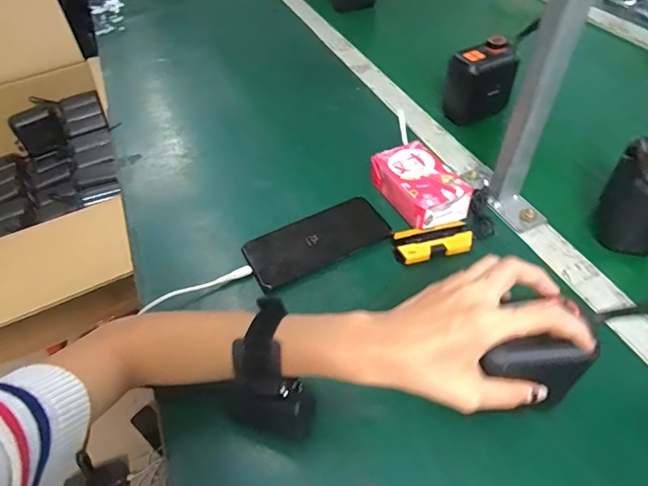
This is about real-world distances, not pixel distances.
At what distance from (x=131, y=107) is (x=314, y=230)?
42.6 cm

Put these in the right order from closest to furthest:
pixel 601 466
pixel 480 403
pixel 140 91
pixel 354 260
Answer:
pixel 480 403
pixel 601 466
pixel 354 260
pixel 140 91

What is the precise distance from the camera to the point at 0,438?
0.223 metres

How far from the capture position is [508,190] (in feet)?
1.683

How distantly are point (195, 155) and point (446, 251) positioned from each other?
1.254 feet

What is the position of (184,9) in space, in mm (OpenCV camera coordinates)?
(-316, -530, 1018)

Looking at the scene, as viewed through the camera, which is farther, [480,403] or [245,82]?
[245,82]

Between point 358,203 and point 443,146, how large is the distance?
0.161m

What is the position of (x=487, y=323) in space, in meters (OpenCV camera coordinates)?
(0.101, 0.049, 0.280)

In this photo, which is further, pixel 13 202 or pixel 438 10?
pixel 438 10

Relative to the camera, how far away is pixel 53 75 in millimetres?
992

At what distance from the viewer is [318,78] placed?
74.9 cm

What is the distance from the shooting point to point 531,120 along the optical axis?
0.435 metres

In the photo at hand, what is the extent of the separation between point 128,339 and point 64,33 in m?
0.942

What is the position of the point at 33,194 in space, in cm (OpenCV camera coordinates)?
(-64.2, -10.7, 98.4)

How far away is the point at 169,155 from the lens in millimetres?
635

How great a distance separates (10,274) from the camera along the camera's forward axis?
0.614 m

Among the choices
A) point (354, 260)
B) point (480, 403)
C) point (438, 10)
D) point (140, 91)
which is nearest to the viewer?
point (480, 403)

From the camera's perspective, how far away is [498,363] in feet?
0.989

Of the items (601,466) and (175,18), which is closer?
(601,466)

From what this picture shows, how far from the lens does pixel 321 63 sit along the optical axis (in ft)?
2.549

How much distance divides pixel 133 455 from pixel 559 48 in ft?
3.988

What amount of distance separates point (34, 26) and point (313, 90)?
26.74 inches
